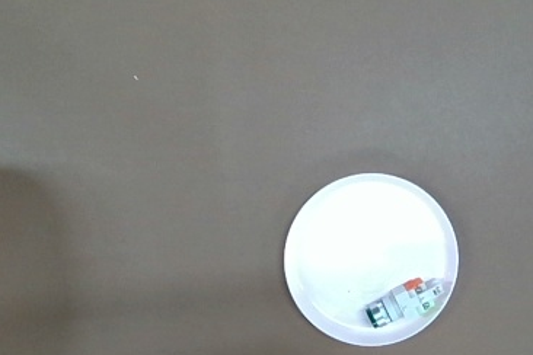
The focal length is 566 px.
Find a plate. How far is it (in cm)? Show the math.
Location: (340, 239)
Opposite edges: (284, 259), (459, 259)
Size in the image = 459 - 284 = 175 px
True size: about 18.7 cm
Depth = focal length * true size / size in the image = 566 * 18.7 / 175 = 60.5 cm
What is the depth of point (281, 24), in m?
0.59
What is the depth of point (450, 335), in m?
0.62
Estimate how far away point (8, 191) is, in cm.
61.8
